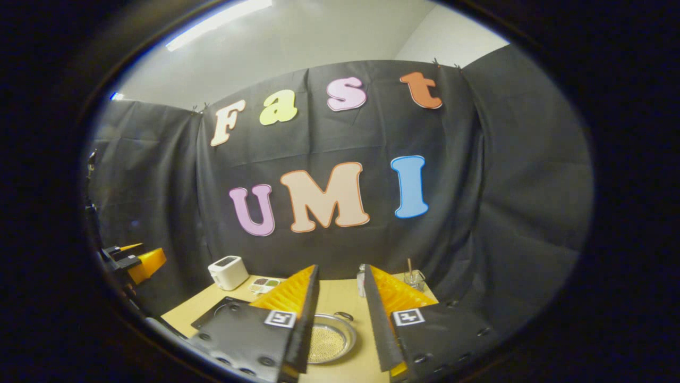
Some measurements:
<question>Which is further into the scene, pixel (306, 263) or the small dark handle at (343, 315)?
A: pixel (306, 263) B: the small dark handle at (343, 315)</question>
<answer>A</answer>
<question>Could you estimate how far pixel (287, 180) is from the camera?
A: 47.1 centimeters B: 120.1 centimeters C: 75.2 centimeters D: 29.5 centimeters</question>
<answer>C</answer>
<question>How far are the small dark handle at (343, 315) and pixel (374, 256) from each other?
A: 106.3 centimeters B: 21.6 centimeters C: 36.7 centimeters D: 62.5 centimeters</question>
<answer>C</answer>
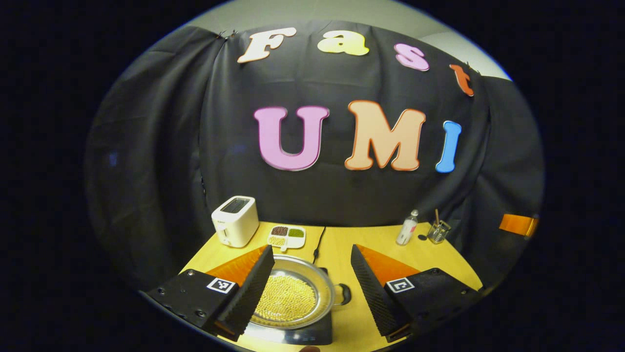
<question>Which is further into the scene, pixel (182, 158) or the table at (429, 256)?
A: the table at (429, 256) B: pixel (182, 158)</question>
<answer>B</answer>
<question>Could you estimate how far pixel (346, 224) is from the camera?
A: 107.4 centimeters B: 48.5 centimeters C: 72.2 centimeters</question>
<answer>C</answer>
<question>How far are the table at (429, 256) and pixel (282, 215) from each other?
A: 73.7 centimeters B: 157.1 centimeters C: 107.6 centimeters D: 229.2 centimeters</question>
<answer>A</answer>
